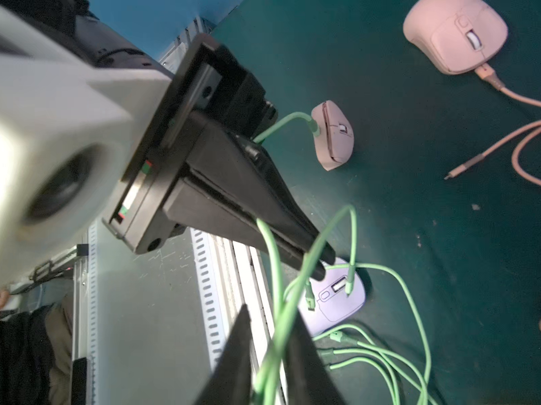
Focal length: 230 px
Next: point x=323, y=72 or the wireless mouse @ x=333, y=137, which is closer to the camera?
The wireless mouse @ x=333, y=137.
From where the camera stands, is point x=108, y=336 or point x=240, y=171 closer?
Point x=240, y=171.
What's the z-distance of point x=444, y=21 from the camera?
Around 24.1 centimetres.
